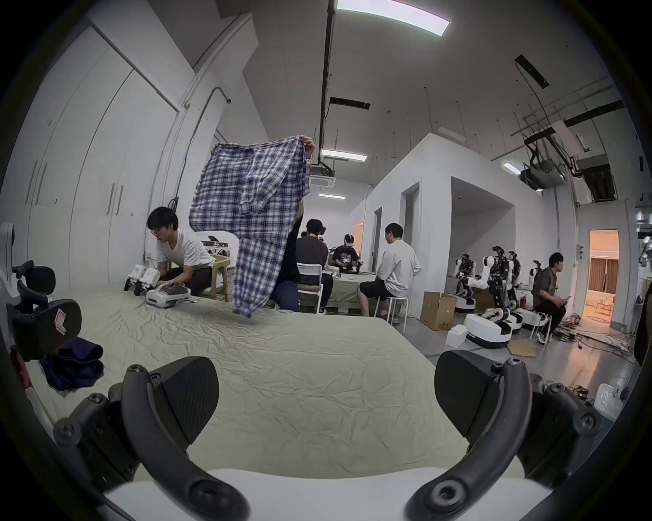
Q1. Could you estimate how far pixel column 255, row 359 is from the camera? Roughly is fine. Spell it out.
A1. Fifty-six centimetres

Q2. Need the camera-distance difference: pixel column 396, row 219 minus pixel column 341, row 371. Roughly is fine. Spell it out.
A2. Three hundred forty-one centimetres

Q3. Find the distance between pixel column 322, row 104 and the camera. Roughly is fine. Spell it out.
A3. Three hundred centimetres

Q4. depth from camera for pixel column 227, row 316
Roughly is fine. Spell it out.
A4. Eighty-eight centimetres

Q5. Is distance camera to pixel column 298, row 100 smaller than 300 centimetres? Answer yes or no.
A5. No

